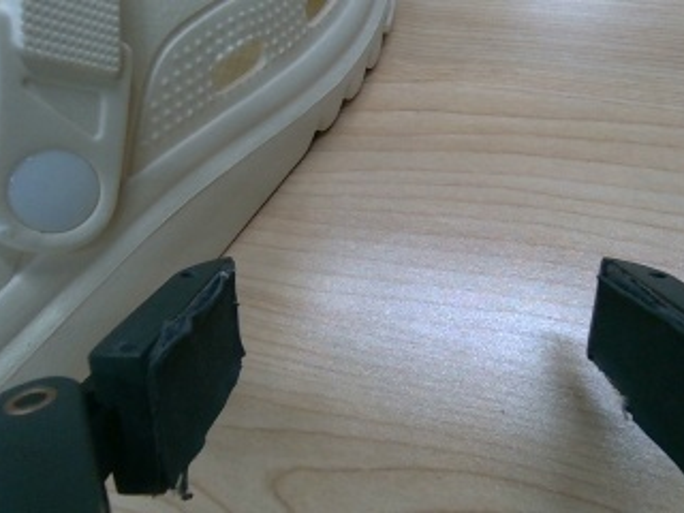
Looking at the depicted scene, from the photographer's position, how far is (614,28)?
0.504 feet

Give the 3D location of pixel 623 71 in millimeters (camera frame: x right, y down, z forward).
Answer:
(92, -61, 145)

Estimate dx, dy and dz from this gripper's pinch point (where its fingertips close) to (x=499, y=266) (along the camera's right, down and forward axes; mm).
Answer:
(27, -4, 14)

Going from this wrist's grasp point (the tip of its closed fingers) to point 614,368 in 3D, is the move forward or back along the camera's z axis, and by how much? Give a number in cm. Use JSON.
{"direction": "back", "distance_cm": 3.1}

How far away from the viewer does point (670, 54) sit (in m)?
0.144

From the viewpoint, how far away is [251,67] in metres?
0.123

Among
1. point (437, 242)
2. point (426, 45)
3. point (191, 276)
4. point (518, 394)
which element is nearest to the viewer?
point (191, 276)

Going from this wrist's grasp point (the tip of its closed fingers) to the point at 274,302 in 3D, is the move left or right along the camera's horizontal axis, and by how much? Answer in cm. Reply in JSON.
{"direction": "left", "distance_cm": 3.6}

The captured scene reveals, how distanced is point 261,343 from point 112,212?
0.168 feet

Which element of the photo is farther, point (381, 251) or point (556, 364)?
point (381, 251)

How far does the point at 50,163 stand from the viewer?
0.291ft

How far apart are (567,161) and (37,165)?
0.132 meters

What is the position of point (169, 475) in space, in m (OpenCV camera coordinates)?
(-0.025, 0.032, 0.069)

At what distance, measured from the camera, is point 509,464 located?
104 millimetres

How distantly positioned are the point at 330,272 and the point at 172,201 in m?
0.046

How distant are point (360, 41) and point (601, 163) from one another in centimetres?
8.5

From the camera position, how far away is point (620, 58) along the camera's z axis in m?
0.148

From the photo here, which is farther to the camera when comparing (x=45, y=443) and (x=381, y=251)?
(x=381, y=251)

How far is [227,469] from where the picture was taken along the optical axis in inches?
4.63

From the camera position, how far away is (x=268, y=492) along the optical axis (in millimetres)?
113

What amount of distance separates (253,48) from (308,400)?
9.2 cm

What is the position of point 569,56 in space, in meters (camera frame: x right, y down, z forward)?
(0.078, -0.068, 0.152)

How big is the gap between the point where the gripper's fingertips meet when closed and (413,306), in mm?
16

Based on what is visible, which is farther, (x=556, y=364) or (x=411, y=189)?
(x=411, y=189)

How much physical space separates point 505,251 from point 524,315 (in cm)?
1.9

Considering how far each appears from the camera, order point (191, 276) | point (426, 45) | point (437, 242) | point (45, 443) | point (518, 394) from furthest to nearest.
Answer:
point (426, 45)
point (437, 242)
point (518, 394)
point (191, 276)
point (45, 443)

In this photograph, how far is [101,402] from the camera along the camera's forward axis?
0.066 metres
